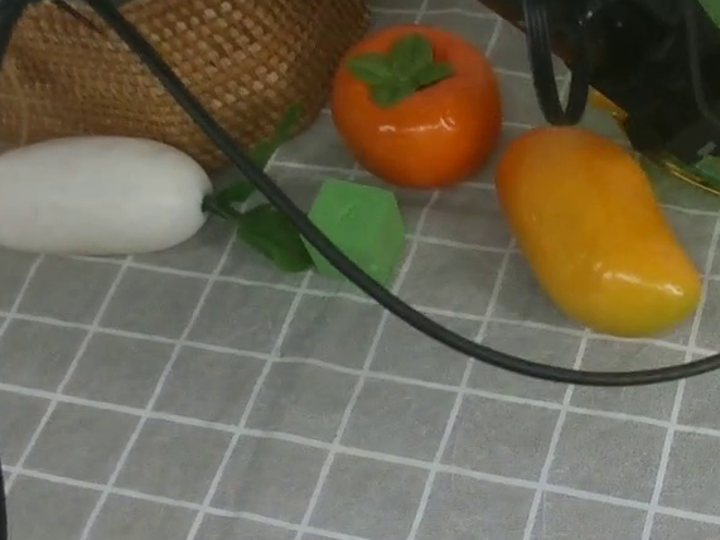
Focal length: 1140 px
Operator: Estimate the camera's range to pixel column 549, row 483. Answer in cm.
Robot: 47 centimeters
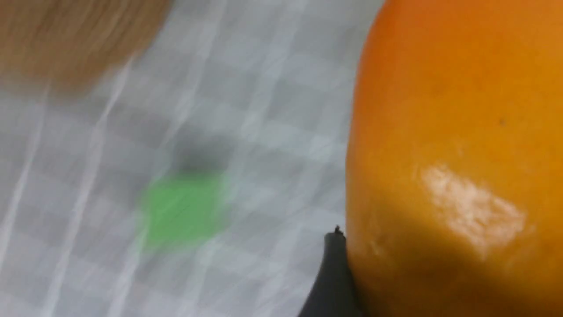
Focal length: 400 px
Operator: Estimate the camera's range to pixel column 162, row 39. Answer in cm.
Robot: 26 centimeters
